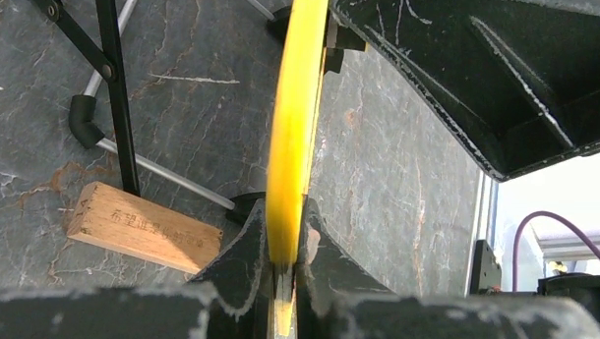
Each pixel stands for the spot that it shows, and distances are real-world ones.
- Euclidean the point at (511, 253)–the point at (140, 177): 0.631 meters
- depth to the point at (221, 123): 0.269 meters
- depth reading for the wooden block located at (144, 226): 0.201 meters
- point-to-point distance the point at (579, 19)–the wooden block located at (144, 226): 0.184 meters
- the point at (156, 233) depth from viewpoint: 0.205 meters
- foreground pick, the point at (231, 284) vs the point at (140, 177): the point at (231, 284)
